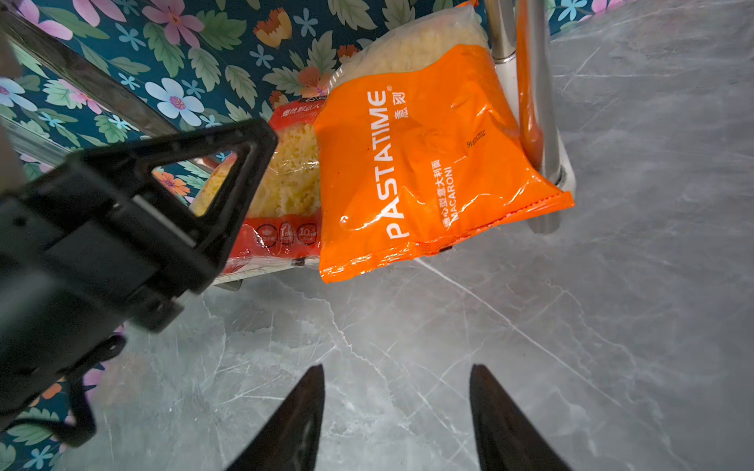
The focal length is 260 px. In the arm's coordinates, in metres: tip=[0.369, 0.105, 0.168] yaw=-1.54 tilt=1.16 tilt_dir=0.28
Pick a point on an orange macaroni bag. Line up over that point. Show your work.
Orange macaroni bag: pixel (430, 175)
Spot straight below the gripper: (490, 404)
Error right in the image ≈ 0.011 m (measured in the arm's xy plane; from this camera angle, the point appears left of the landing spot)
Error up in the image ≈ 0.125 m
Image right, in the arm's axes = (cos(yaw), sin(yaw)) = (cos(-1.54), sin(-1.54)) = (0.031, -1.000)
Image up, in the arm's axes = (-sin(yaw), cos(yaw)) = (1.000, 0.031)
Move = error right × image right + error up × image up = 0.011 × (0.031, -1.000) + 0.125 × (1.000, 0.031) = (0.125, -0.007) m
Goal = tip + move = (0.369, 0.105) + (0.125, -0.007) = (0.494, 0.098) m
Length of the move = √(0.125² + (-0.007)²) = 0.125 m
Lined up already (within 0.02 m)? 0.125 ≥ 0.02, so no
